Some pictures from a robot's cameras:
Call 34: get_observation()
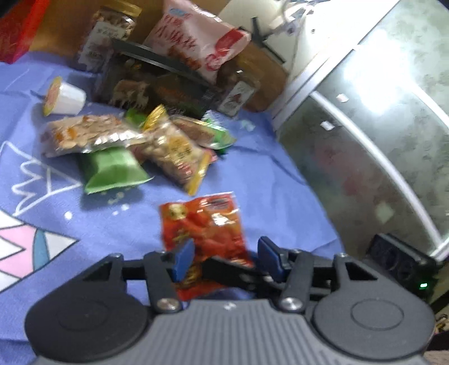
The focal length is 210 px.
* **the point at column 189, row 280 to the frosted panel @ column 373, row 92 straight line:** 74.8 cm.
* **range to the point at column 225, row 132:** 30.9 cm.
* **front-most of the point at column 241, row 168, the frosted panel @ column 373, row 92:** The point at column 241, row 168.
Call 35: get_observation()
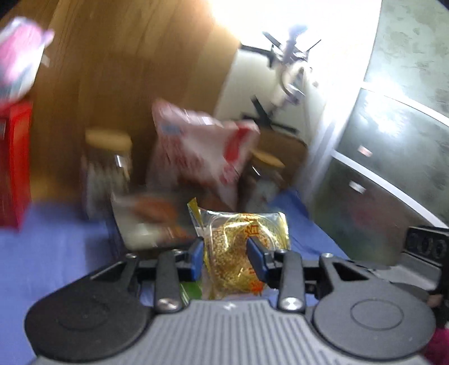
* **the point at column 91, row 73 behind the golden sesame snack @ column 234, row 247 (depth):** 11.4 cm.
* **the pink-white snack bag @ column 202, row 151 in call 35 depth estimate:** 41.1 cm.
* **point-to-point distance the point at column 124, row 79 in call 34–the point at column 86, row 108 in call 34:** 6.4 cm.
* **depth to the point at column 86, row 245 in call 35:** 27.4 cm.
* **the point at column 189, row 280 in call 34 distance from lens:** 15.0 cm.
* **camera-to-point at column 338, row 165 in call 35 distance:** 64.3 cm.
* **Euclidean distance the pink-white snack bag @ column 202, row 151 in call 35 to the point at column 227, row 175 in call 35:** 7.6 cm.
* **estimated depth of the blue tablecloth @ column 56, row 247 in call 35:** 23.6 cm.
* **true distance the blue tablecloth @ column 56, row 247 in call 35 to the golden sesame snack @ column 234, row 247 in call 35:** 29.0 cm.
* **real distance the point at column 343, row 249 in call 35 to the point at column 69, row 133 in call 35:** 82.5 cm.
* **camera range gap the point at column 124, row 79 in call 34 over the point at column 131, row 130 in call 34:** 4.0 cm.
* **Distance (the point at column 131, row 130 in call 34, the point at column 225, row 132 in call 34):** 15.7 cm.
